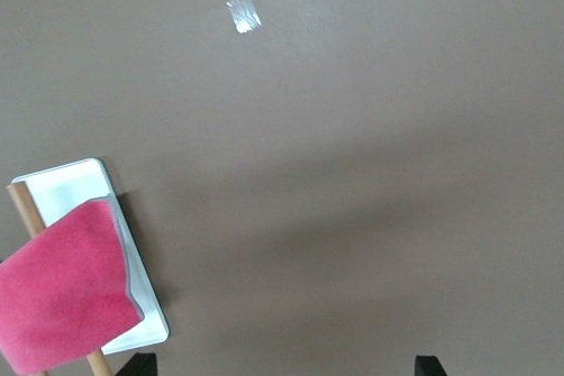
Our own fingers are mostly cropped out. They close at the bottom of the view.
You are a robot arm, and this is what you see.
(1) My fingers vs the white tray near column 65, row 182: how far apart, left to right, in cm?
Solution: 27.7 left
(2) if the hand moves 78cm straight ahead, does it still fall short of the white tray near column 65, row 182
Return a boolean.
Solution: False
